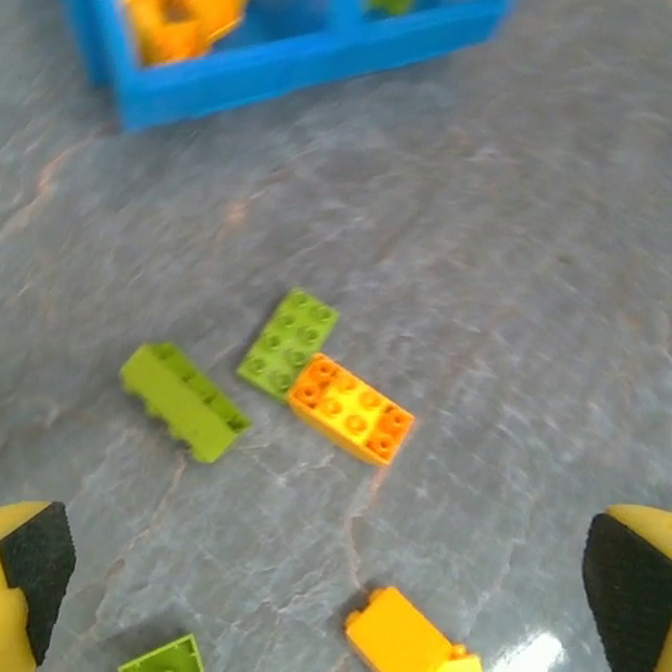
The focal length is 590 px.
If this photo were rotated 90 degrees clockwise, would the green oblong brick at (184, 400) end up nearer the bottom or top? top
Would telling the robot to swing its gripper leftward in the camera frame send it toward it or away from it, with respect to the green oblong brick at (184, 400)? toward it
